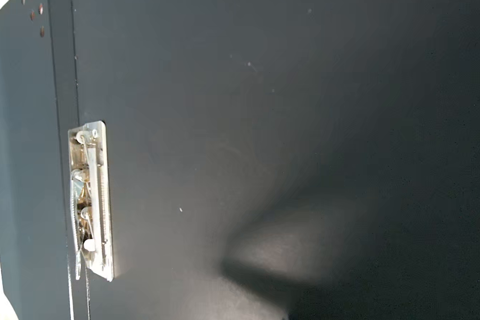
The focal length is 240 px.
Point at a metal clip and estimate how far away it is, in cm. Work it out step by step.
Location: (89, 192)
Edge pixels: (85, 124), (93, 271)
Size in the image = √((93 − 85)² + (271 − 124)²) = 147 px
Actual size ≈ 9.8 cm
Distance from the camera = focal length × actual size ÷ size in the image = 240 × 9.8 ÷ 147 = 16.0 cm
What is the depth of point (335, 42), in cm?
7.5
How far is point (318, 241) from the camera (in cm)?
8.6
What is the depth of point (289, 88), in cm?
8.3
